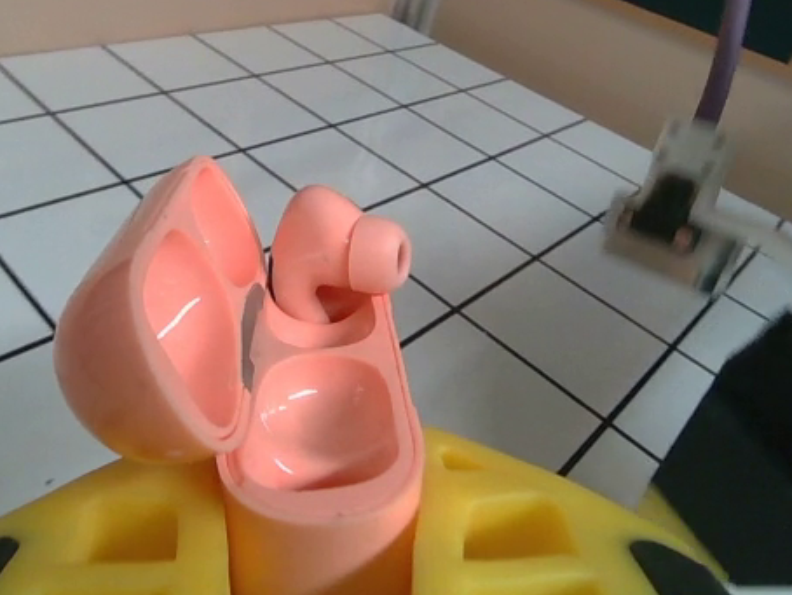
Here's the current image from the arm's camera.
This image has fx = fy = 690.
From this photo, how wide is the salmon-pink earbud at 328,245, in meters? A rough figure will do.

0.02 meters.

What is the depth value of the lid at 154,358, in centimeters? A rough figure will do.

6 centimeters.

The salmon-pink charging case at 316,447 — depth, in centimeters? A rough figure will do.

8 centimeters.

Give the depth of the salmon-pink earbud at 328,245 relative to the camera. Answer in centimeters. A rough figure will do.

10 centimeters.

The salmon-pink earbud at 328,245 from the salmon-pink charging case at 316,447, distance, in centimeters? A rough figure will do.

3 centimeters.

